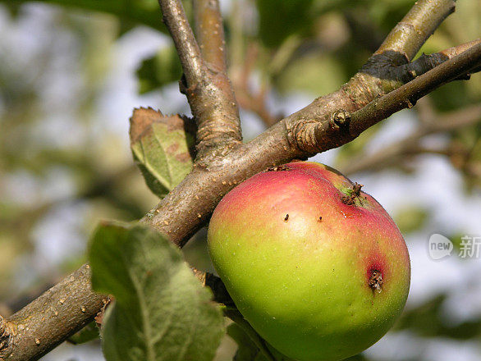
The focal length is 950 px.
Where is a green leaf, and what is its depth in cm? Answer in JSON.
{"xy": [153, 326], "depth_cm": 25.1}
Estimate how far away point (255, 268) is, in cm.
28.5
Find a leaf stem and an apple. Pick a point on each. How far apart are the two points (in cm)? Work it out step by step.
Leaf stem: pixel (265, 349), depth ≈ 31.1 cm
Apple: pixel (309, 260), depth ≈ 28.2 cm
Difference in the image plane ≈ 3.3 cm
Depth difference = 31.1 - 28.2 = 2.9 cm
Distance = √(difference in the image plane² + depth difference²) = √(3.3² + 2.9²) = 4.4 cm
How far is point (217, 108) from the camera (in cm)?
31.7
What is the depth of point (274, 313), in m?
0.28
